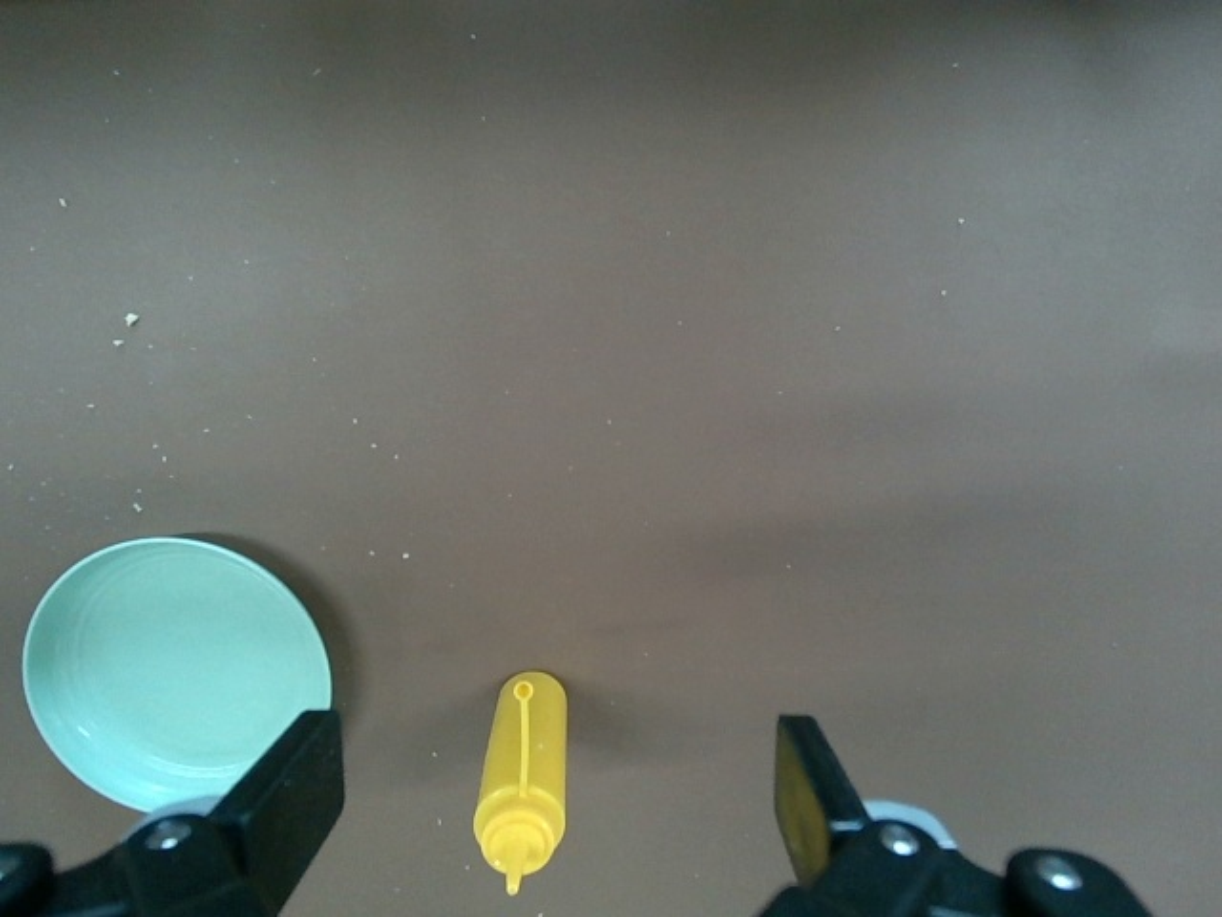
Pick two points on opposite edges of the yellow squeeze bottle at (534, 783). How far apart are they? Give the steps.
True span ~ 4.6 cm
Edges: (483, 782), (567, 784)
Apparent span = sqrt((567 - 483)**2 + (784 - 782)**2) = 84 px
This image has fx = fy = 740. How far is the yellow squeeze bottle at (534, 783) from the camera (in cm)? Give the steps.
Distance from the camera = focal length * true span / apparent span = 740 * 4.6 / 84 = 40.5 cm
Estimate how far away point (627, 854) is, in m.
0.544
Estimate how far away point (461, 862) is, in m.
0.541
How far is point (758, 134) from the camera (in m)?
0.457
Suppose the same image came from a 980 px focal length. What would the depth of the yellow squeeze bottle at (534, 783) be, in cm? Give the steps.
Distance from the camera = focal length * true span / apparent span = 980 * 4.6 / 84 = 53.7 cm
